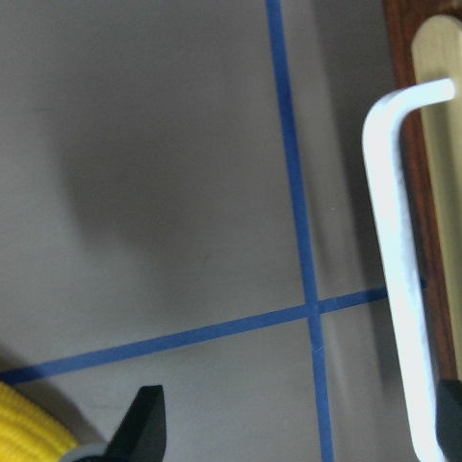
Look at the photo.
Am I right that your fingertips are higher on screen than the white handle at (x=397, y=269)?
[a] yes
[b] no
b

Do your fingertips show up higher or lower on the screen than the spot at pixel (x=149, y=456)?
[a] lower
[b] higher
b

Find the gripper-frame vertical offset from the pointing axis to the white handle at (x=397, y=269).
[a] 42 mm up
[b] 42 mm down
a

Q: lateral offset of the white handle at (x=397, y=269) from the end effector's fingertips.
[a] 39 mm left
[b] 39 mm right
b

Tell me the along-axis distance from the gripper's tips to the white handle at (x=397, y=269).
16 mm

